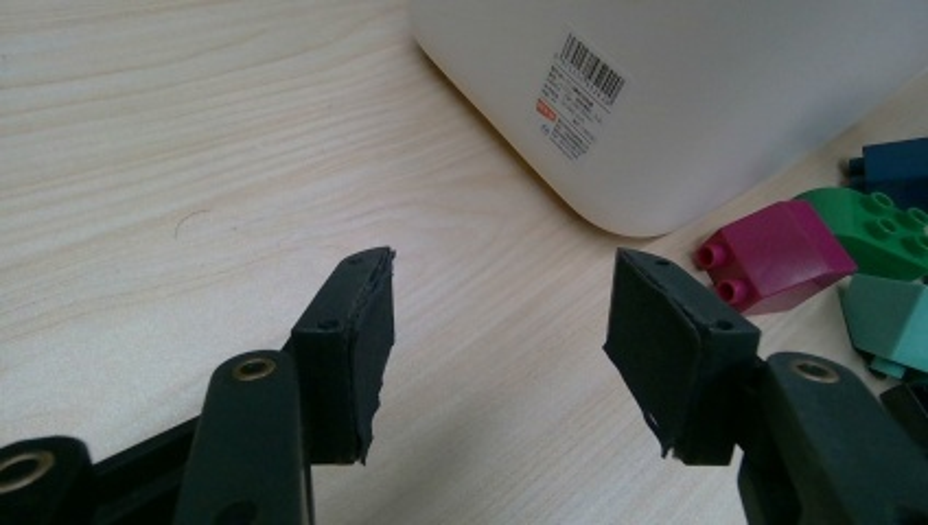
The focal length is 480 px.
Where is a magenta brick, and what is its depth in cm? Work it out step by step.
Location: (775, 257)
Edges: (748, 217), (798, 302)
Size in pixels = sqrt((798 - 748)^2 + (302 - 217)^2) = 99 px
Physical size: about 3.6 cm
Depth = focal length * physical size / size in pixels = 480 * 3.6 / 99 = 17.5 cm
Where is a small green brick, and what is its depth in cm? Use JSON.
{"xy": [878, 230], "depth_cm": 19.5}
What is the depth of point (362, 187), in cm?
17.8
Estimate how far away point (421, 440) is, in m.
0.131
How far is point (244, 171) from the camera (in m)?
0.171
